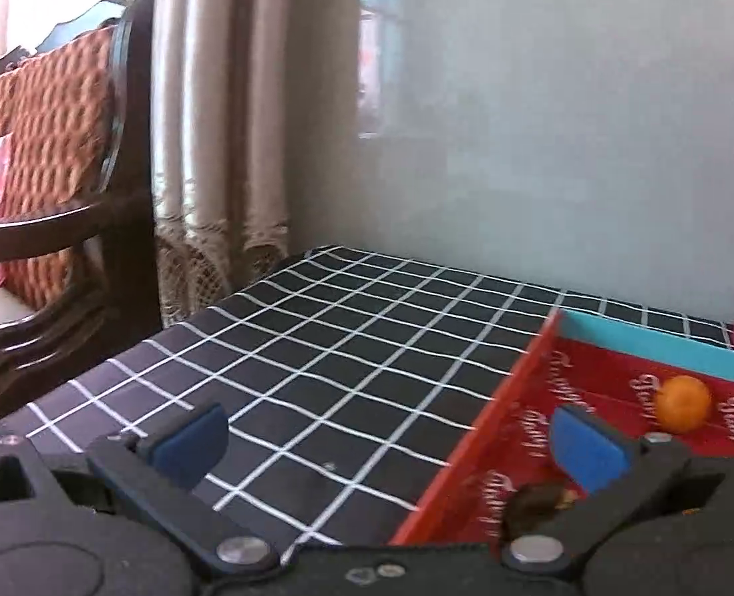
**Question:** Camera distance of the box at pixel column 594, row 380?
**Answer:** about 31.9 centimetres

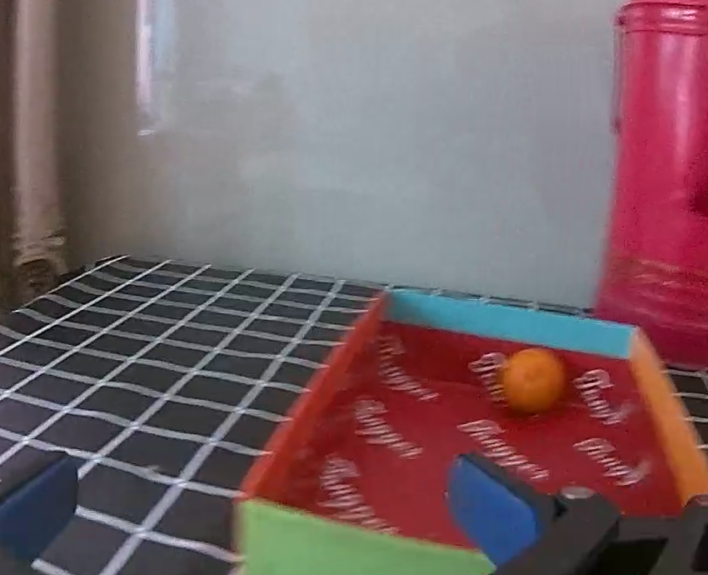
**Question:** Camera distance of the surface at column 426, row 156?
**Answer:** about 60.3 centimetres

